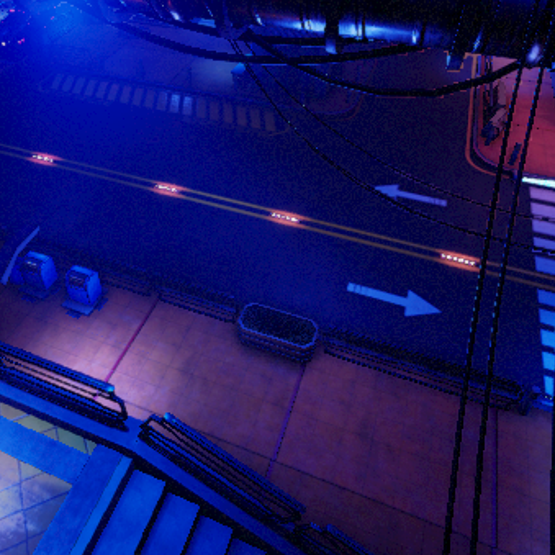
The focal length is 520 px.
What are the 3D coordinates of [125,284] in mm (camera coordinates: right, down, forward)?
(-5120, 155, 17274)

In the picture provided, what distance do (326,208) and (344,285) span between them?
12.9ft

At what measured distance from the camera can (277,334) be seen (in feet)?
50.4

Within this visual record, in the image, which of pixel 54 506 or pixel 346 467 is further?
pixel 346 467

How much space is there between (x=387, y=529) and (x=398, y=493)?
865mm

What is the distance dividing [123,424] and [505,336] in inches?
487

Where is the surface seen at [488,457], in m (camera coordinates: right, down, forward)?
(5.04, 4.21, 14.39)

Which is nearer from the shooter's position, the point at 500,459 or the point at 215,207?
the point at 500,459

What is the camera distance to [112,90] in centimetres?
2639

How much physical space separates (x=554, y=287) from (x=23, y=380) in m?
16.4

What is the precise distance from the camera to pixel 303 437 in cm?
1433

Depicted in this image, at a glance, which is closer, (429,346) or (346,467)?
(346,467)

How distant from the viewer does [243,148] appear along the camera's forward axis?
914 inches

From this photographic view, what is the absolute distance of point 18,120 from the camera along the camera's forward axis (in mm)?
24071

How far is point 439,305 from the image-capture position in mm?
17749

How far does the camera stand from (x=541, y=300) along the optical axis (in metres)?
18.1

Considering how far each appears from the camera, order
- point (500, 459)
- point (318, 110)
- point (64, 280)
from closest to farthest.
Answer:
point (500, 459) → point (64, 280) → point (318, 110)

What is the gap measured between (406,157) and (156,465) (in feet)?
59.5

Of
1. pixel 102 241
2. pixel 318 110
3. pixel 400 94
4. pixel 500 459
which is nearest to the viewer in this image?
pixel 400 94

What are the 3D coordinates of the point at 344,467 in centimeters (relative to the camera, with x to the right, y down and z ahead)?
(152, 445, 1393)

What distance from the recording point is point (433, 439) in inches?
574

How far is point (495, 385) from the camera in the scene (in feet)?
48.2

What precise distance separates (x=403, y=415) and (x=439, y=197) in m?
9.92
